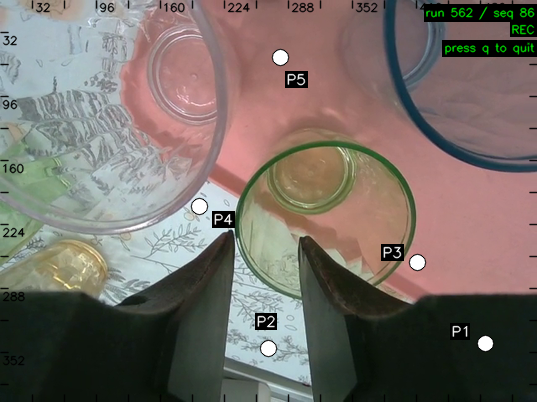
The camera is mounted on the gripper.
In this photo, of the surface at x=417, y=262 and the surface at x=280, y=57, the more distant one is the surface at x=417, y=262.
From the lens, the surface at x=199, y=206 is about 25.3 cm away.
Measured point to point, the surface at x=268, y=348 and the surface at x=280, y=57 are 25.0 cm apart.
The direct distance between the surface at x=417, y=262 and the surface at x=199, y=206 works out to 17.7 cm.
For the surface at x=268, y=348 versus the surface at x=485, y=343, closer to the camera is the surface at x=485, y=343.
